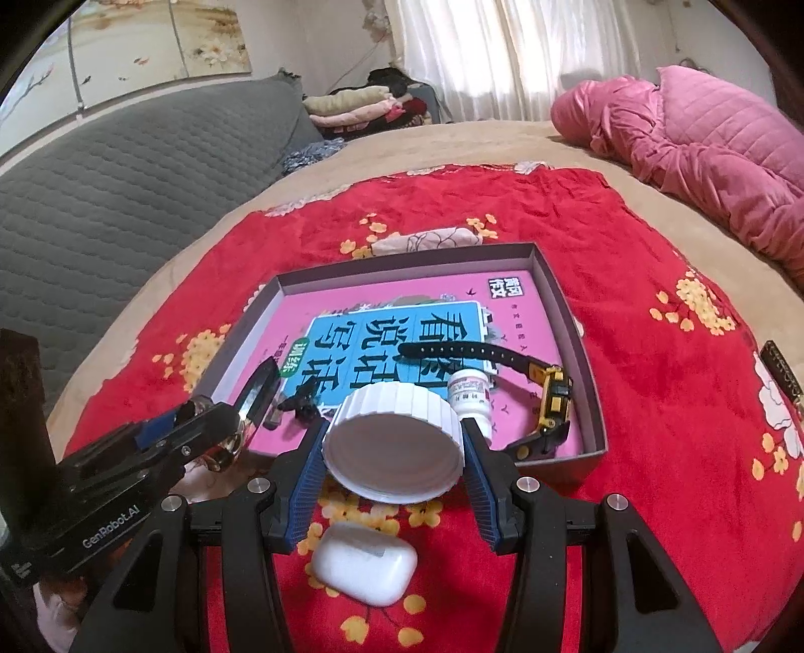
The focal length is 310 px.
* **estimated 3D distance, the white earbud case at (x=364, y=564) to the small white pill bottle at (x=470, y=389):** 11.8 centimetres.
